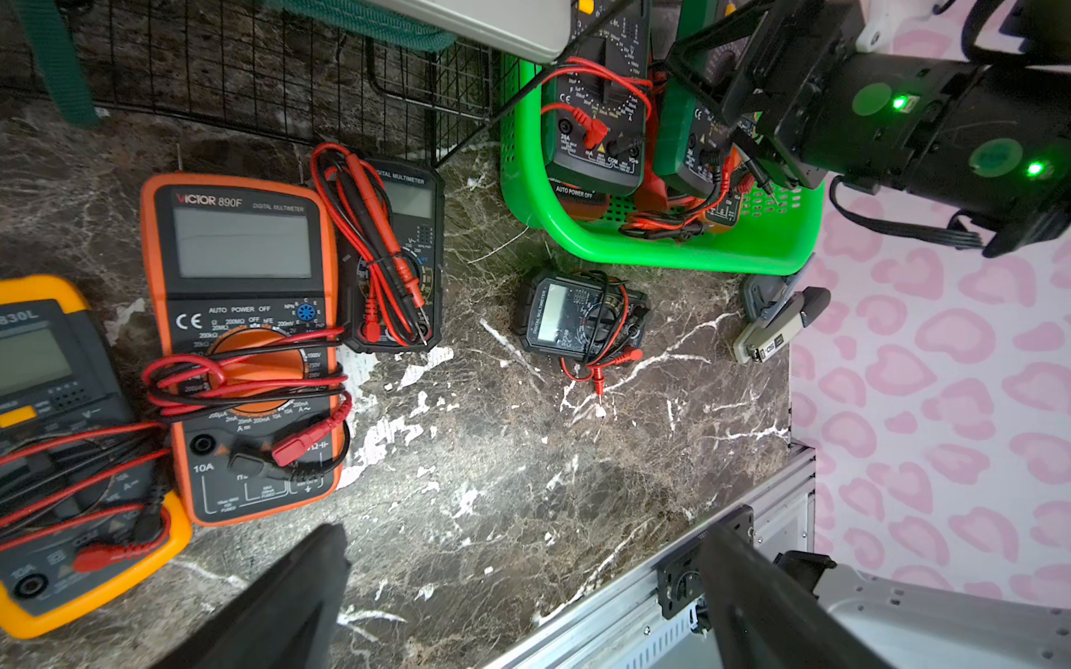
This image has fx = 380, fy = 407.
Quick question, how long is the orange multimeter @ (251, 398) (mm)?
170 mm.
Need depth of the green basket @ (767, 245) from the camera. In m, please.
0.416 m.
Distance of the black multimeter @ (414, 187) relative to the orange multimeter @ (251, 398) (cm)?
15.0 cm.
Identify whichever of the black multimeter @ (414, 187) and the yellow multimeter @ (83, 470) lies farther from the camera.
The black multimeter.
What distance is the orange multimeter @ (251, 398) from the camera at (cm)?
18.9 cm.
